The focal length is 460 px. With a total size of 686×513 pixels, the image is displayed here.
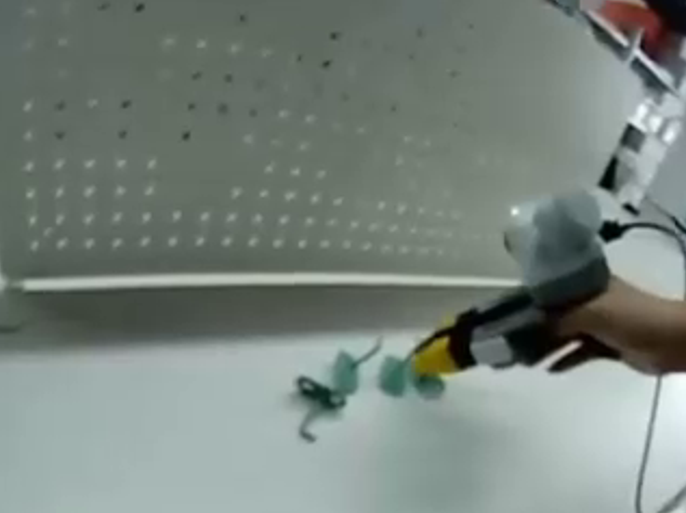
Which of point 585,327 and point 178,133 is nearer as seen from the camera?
point 585,327

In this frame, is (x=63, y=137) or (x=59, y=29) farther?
(x=63, y=137)

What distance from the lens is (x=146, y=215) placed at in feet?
1.242

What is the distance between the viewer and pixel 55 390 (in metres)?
0.285

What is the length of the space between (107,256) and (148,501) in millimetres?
230

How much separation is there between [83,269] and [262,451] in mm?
236

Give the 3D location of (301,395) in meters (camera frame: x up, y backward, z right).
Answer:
(-0.112, -0.360, -0.033)

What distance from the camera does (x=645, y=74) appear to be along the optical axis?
135.41 inches

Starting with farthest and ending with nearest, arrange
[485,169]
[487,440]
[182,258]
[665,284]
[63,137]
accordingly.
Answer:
1. [665,284]
2. [485,169]
3. [182,258]
4. [487,440]
5. [63,137]

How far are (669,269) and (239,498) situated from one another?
1510 mm

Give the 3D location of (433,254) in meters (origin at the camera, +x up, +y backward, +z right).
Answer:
(0.005, -0.552, 0.110)

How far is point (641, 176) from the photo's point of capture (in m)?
4.007

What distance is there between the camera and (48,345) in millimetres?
317

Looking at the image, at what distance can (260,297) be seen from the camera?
453 millimetres

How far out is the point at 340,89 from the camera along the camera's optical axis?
1.260 ft

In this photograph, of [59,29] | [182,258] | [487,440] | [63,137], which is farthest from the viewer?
[182,258]

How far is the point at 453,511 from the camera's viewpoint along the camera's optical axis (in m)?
0.303

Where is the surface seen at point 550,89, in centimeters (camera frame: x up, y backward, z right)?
(20.0, -46.9, 23.8)

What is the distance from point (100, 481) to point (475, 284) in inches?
20.44

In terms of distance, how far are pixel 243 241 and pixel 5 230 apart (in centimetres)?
22.5

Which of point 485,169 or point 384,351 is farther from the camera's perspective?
point 485,169

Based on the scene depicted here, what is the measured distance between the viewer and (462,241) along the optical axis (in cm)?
55.9

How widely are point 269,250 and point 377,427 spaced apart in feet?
0.665
